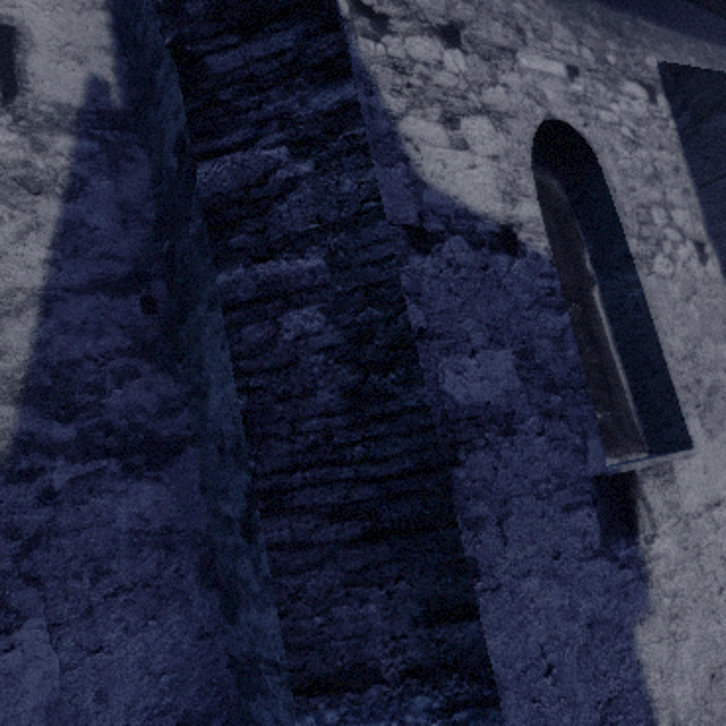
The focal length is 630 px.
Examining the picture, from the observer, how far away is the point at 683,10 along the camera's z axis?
6797 millimetres

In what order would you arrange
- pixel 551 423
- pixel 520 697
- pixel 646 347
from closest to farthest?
pixel 520 697 → pixel 551 423 → pixel 646 347

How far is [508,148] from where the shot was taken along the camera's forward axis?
4516 mm

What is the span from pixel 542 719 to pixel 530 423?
160 centimetres

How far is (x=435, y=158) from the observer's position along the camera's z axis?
4.07 metres

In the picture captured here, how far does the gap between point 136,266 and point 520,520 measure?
3689mm

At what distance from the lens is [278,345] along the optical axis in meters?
2.12

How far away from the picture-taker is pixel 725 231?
577 centimetres

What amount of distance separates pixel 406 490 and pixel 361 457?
0.18 meters

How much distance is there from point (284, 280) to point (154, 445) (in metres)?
3.23

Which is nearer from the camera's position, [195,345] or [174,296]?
[195,345]

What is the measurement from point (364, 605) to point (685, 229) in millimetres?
4928

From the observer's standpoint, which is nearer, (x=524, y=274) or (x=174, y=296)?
(x=524, y=274)

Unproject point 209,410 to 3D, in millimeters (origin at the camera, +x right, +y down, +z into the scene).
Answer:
(-1199, 371, 4777)

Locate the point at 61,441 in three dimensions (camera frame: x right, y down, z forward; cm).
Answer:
(-226, 59, 454)

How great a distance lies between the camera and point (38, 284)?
477 centimetres

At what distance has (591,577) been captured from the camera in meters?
3.82

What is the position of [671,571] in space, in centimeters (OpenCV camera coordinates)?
(200, 137, 425)

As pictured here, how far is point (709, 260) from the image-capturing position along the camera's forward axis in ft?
18.6

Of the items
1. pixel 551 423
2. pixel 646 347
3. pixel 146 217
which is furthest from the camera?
pixel 146 217

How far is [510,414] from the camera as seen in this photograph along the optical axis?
3816mm

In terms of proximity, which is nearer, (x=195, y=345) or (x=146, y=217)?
(x=195, y=345)

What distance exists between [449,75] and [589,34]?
1.99 meters
